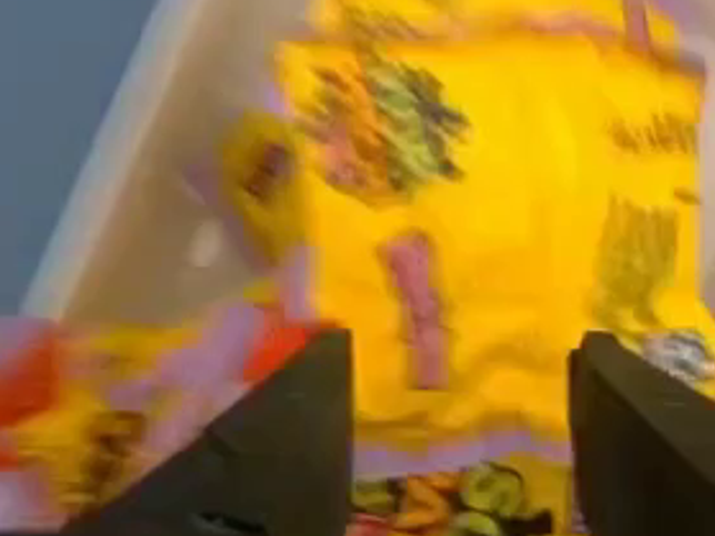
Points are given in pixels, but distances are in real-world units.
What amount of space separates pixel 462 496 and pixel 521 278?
3.6cm

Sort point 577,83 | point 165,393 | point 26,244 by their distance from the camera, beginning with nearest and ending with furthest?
point 165,393
point 577,83
point 26,244

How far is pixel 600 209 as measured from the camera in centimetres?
14.4

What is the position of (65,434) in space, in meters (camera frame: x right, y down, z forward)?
(-0.042, 0.024, 0.124)

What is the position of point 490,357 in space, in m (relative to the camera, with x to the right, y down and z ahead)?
(0.022, 0.014, 0.135)

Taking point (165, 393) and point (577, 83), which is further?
point (577, 83)

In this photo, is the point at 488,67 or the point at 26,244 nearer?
the point at 488,67

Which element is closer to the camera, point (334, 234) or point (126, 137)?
point (334, 234)

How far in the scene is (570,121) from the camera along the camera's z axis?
144mm

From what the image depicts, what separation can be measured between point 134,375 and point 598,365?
2.71 inches

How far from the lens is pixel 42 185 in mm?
183

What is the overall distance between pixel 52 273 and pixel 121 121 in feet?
0.120

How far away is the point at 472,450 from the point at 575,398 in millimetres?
36

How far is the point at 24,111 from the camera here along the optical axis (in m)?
0.182

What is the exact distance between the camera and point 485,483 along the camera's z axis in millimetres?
134

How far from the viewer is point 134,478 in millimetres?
124

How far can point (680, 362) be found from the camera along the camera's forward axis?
0.144 metres

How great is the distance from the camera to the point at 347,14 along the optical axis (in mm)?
136

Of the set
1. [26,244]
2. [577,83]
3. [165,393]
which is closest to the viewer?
[165,393]

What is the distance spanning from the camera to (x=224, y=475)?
0.067 metres

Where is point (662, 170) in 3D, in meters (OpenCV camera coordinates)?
(0.056, -0.018, 0.150)

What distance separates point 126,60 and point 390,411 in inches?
4.09

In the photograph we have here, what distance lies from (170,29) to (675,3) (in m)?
0.108
